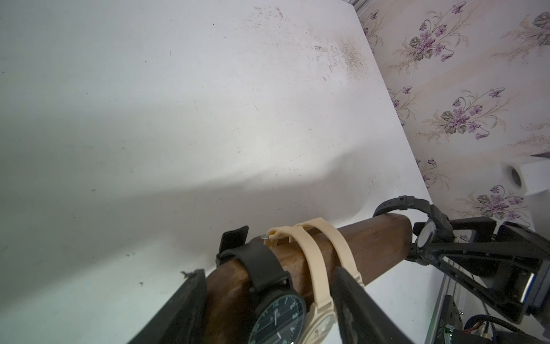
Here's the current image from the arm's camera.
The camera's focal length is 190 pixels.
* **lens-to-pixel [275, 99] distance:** 27.5 centimeters
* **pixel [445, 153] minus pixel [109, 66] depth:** 39.1 centimeters
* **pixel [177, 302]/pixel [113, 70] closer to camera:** Pixel [177, 302]
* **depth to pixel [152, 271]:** 15.0 centimeters
